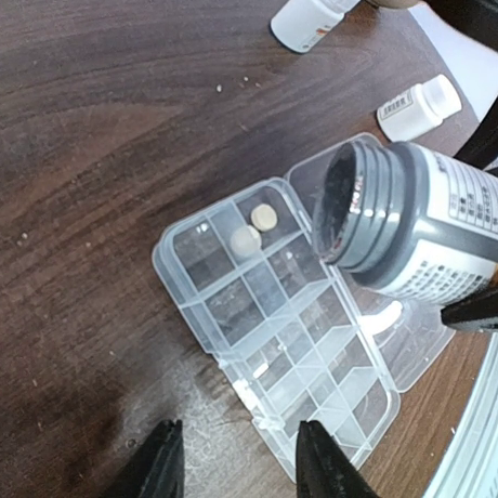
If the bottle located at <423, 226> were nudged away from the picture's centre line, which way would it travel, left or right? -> Right.
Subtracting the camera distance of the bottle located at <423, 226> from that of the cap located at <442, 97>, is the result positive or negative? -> Positive.
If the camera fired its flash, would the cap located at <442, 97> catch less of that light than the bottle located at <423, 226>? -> Yes.
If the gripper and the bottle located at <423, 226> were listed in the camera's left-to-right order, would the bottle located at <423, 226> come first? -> No.
